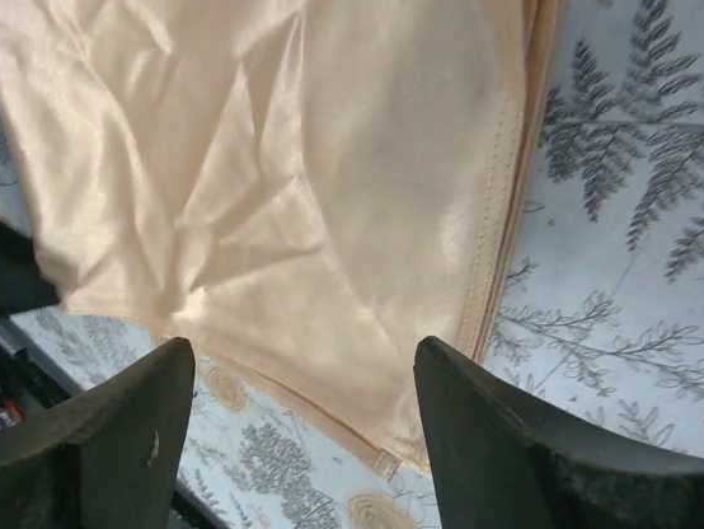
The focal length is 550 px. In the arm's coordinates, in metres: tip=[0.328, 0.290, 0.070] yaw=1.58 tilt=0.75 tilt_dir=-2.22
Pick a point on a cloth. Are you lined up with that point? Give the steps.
Cloth: at (272, 160)
Going straight down, the gripper lands at: (411, 269)
Gap right in the image ≈ -0.062 m
Gap up in the image ≈ 0.031 m
Image right, in the arm's axes = (cos(yaw), sin(yaw)) = (cos(1.58), sin(1.58)) = (-0.009, 1.000)
Image up, in the arm's axes = (-sin(yaw), cos(yaw)) = (-1.000, -0.009)
Move = gap right × image right + gap up × image up = -0.062 × (-0.009, 1.000) + 0.031 × (-1.000, -0.009) = (-0.030, -0.062) m
New position = tip + move = (0.328, 0.290) + (-0.030, -0.062) = (0.298, 0.228) m
Length of the move = √((-0.030)² + (-0.062)²) = 0.069 m
Lined up (within 0.02 m)? 0.069 ≥ 0.02, so no
